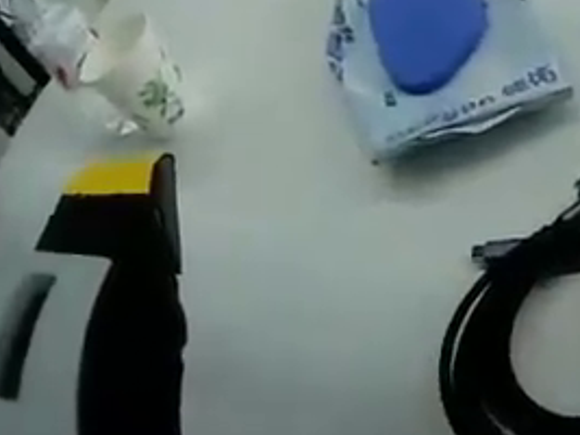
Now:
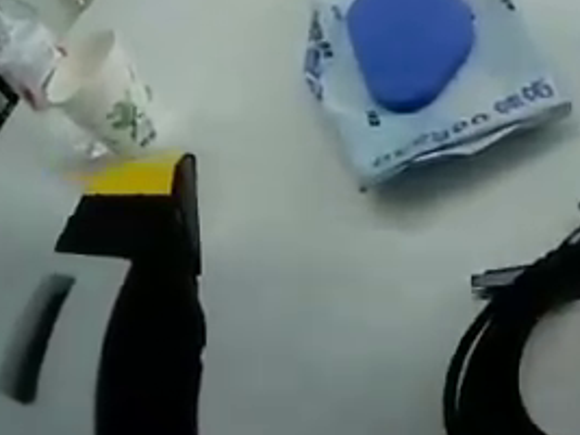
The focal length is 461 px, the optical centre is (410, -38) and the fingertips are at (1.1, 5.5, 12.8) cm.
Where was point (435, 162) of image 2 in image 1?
[443, 139]
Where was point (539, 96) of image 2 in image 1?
[544, 81]
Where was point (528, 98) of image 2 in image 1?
[533, 83]
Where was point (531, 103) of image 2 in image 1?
[535, 87]
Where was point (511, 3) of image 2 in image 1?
out of view
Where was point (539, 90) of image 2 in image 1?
[544, 75]
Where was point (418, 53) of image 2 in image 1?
[433, 38]
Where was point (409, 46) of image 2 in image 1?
[425, 32]
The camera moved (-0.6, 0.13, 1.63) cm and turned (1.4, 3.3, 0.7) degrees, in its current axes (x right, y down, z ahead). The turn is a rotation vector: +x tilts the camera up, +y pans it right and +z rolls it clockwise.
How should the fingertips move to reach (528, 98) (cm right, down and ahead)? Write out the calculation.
Match in image 1: (533, 83)
Lens distortion: small
Corrected for the turn = (533, 83) rotated by (-1.4, -3.3, -0.7) degrees = (507, 92)
Shift in x = 507 - 528 = -21 px
Pixels from centre = 507 - 410 = 97 px
Depth = (focal length * move right - pixels from centre * move ahead) / shift = (461 * (-0.6) - 97 * 1.63) / (-21) = (-276.6 - 158.11) / (-21) = -434.71 / (-21) = 20.7 cm
Right of the camera: about 5.6 cm
Down from the camera: about 6.5 cm
Offset = (right, down, depth) - fingertips = (5.6, 6.5, 20.7) - (1.1, 5.5, 12.8) = (4.5, 1.0, 7.9) cm
Between the fingers? no
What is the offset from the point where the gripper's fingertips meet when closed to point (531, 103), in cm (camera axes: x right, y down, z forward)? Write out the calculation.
Match in image 1: (535, 87)
Lens distortion: small
Corrected for the turn = (535, 87) rotated by (-1.4, -3.3, -0.7) degrees = (509, 96)
Shift in x = 509 - 531 = -22 px
Pixels from centre = 509 - 410 = 99 px
Depth = (focal length * move right - pixels from centre * move ahead) / shift = (461 * (-0.6) - 99 * 1.63) / (-22) = (-276.6 - 161.37) / (-22) = -437.97 / (-22) = 19.9 cm
Right of the camera: about 5.5 cm
Down from the camera: about 6.5 cm
Offset = (right, down, depth) - fingertips = (5.5, 6.5, 19.9) - (1.1, 5.5, 12.8) = (4.4, 1.0, 7.1) cm
Between the fingers? no
